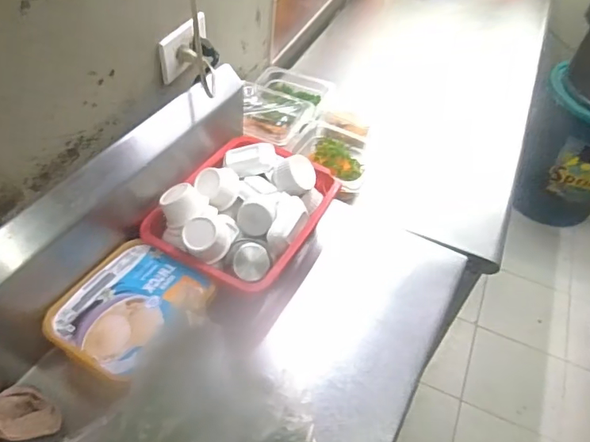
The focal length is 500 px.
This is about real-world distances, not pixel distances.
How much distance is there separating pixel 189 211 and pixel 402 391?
0.392m

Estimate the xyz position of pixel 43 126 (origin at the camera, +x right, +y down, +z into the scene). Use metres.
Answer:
(-0.293, -0.110, 0.565)

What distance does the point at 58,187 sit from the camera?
0.611 meters

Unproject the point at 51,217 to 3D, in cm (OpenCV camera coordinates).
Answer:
(-30.2, -0.4, 60.2)

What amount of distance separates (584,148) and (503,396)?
85.3 centimetres

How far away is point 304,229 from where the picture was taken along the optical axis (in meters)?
0.747

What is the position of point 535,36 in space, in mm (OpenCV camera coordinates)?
(785, -603, 1657)

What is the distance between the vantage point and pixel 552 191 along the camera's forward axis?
1.782 metres

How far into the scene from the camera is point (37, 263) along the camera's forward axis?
2.117 feet

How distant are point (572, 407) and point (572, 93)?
97.5 centimetres

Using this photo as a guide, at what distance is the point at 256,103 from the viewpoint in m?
1.002

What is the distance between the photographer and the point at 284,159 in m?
0.806

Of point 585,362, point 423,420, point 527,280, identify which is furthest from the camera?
point 527,280

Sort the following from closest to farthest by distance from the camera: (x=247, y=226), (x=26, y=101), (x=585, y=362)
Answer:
(x=26, y=101)
(x=247, y=226)
(x=585, y=362)

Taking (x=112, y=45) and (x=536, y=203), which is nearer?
(x=112, y=45)

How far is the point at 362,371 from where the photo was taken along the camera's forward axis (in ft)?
2.292

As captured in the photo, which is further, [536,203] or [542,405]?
[536,203]

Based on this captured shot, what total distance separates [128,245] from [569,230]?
1.744 m

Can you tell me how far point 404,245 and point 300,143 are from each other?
0.297 meters

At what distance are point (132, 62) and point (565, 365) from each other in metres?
1.565

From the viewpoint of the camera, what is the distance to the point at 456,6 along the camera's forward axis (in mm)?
1763

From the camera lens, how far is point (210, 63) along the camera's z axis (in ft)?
2.513

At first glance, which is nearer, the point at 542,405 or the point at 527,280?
the point at 542,405
